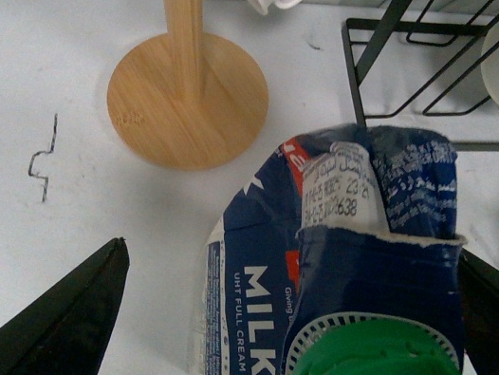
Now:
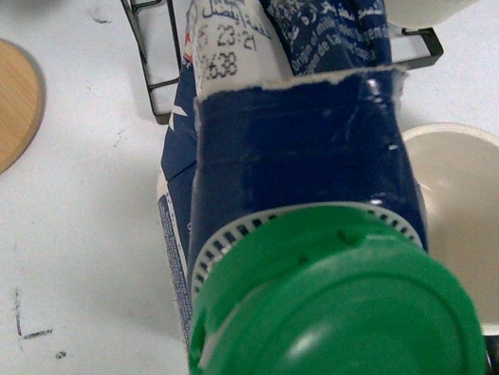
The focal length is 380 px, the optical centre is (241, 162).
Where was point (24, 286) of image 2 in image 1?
hidden
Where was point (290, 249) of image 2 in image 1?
on the gripper
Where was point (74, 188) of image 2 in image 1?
hidden
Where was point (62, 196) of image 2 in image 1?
hidden
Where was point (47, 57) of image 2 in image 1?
[269, 68]
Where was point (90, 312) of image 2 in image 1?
hidden
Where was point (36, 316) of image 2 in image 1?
hidden
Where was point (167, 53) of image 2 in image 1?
[374, 89]
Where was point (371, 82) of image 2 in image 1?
moved
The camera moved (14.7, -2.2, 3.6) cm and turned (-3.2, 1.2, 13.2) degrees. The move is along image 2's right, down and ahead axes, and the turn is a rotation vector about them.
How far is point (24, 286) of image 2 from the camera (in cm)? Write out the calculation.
Match in image 1: hidden, so can't triangulate
Depth ≈ 23.3 cm
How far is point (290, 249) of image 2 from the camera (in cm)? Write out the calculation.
Match in image 1: it moves with the camera, so can't triangulate
Depth ≈ 5.6 cm
